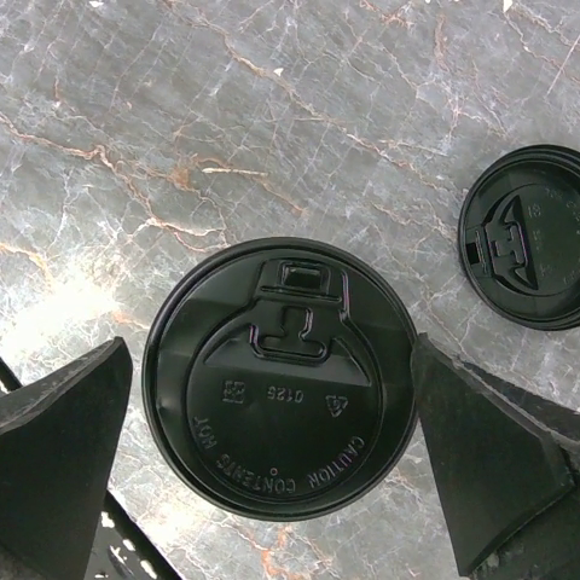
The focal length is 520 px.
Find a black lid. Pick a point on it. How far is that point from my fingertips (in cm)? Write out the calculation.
Where the fingertips would meet: at (269, 350), depth: about 15.0 cm
Black lid: at (279, 386), depth: about 15.6 cm
Forward = object depth - fingertip depth = 15.6 - 15.0 = 0.6 cm
Right of the fingertips: about 0.3 cm
Down from the fingertips: about 1.1 cm
Total distance = sqrt(forward^2 + right^2 + down^2) = sqrt(0.6^2 + 0.3^2 + 1.1^2) = 1.3 cm
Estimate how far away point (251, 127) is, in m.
0.279
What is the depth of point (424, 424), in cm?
13.8
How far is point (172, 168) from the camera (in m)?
0.279
